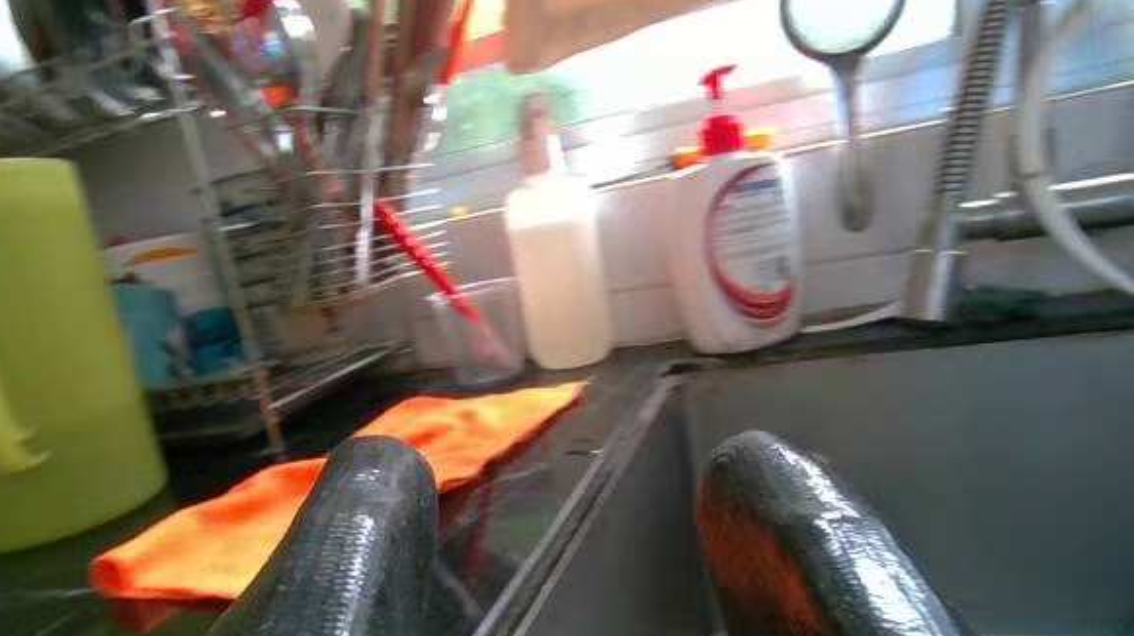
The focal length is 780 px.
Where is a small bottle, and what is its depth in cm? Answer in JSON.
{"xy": [551, 207], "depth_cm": 57.4}
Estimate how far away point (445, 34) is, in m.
0.56
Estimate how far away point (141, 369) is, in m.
0.56
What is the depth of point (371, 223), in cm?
52.4
